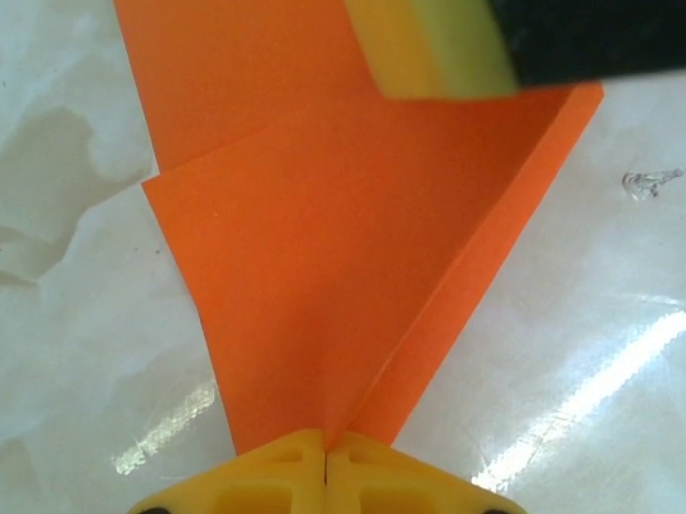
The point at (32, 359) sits 10 cm from the camera.
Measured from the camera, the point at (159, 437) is 10 cm away.
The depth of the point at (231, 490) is 7 cm.
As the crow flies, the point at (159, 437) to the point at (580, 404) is 9 cm.
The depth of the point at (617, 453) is 11 cm.
